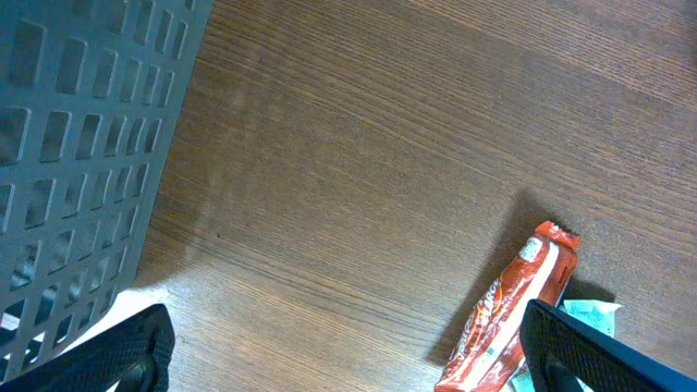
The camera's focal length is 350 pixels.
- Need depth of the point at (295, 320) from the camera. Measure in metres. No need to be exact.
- 0.34 m
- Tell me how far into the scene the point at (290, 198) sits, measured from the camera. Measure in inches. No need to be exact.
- 13 in
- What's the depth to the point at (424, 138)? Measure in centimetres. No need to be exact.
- 30 cm
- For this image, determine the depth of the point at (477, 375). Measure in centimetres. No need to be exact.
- 31 cm
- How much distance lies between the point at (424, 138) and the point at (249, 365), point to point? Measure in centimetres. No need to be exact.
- 27 cm
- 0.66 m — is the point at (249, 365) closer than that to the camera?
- yes
